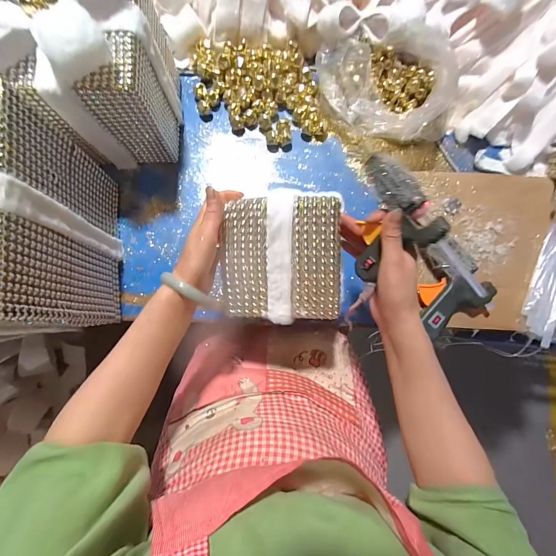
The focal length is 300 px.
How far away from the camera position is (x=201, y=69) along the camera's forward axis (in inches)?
22.71

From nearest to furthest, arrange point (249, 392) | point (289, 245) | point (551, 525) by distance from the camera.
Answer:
point (289, 245) < point (249, 392) < point (551, 525)

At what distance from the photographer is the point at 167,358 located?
13.86 inches

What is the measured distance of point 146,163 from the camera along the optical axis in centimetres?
57.8

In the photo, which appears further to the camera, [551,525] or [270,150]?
[551,525]

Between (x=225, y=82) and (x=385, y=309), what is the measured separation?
1.735 feet

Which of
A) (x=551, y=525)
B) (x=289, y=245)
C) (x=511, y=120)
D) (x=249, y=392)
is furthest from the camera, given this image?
(x=551, y=525)

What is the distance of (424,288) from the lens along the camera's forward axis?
1.785ft

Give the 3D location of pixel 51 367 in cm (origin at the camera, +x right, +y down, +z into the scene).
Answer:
(-65.8, 25.8, 87.0)

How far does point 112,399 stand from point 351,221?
332 millimetres

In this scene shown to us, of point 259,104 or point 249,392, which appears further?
point 259,104

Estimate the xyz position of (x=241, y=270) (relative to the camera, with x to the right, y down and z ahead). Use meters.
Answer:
(-0.047, -0.010, 0.391)

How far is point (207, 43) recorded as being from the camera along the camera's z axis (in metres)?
0.578

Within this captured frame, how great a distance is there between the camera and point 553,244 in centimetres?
54.5

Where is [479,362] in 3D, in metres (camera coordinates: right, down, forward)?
(0.853, 0.359, 1.272)

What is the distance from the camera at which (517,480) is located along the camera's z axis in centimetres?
118.1

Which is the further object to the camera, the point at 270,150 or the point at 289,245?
the point at 270,150

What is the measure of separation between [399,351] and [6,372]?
102.9 cm

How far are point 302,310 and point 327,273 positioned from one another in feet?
0.192

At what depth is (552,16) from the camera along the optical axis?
50.1cm

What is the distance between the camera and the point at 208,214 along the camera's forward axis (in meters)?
0.338

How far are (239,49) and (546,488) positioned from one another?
5.818 ft

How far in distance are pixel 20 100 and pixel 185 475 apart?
47.6 centimetres
